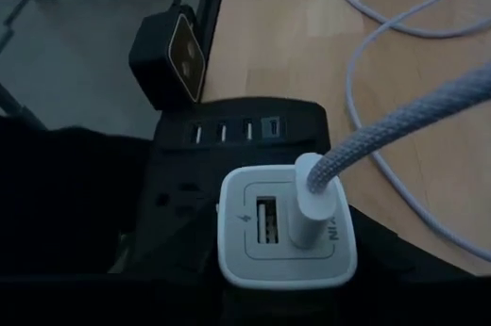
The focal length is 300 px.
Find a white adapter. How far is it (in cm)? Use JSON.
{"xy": [284, 227], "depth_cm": 7.1}
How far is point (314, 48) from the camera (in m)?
0.22
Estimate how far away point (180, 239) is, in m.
0.07
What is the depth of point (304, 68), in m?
0.21
